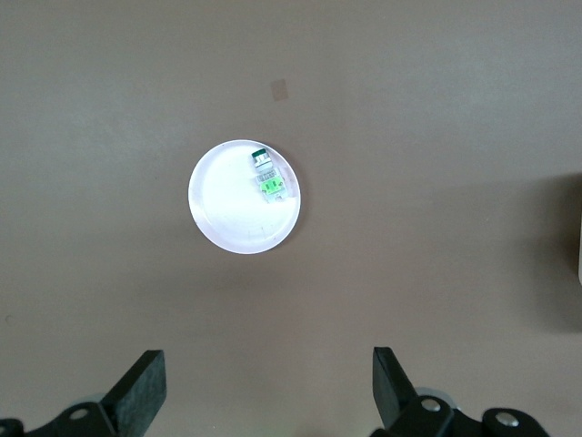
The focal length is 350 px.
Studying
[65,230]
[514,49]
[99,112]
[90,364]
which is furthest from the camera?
[90,364]

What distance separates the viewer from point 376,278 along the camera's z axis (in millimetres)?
583

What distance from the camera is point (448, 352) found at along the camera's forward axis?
595mm

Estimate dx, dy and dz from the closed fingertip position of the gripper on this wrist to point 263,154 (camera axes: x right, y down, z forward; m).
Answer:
(-0.037, -0.167, 0.378)

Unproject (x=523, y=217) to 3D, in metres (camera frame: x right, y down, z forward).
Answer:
(0.351, -0.008, 0.534)

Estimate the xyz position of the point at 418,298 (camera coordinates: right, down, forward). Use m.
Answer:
(0.207, 0.125, 0.581)

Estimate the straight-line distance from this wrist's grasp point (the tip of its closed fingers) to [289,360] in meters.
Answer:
0.507

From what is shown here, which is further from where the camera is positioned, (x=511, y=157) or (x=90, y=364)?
(x=90, y=364)

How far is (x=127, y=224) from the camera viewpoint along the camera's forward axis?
621 mm

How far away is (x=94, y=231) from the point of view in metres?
0.632

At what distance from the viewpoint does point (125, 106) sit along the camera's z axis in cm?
57.7

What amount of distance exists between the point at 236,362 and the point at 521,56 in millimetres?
670

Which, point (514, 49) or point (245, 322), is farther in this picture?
point (245, 322)

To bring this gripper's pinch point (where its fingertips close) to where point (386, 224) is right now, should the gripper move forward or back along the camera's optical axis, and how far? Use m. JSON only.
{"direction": "forward", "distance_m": 0.398}

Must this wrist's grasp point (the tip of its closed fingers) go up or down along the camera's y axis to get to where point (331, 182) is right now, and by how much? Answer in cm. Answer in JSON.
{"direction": "up", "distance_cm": 12.5}

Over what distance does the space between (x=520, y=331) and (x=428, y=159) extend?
12.70 inches

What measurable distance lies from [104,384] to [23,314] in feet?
0.691

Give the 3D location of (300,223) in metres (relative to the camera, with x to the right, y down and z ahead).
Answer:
(0.011, 0.002, 0.581)

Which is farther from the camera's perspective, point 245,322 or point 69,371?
point 69,371

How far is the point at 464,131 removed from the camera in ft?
1.705

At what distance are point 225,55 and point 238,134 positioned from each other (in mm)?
119

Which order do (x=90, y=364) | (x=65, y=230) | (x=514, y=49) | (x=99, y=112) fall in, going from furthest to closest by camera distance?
(x=90, y=364) → (x=65, y=230) → (x=99, y=112) → (x=514, y=49)

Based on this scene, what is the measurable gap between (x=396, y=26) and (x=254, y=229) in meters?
0.374

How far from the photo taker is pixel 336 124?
0.541 metres

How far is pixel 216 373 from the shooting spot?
0.662m

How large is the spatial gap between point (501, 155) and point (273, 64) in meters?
0.368

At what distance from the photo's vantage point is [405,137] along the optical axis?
0.532 m
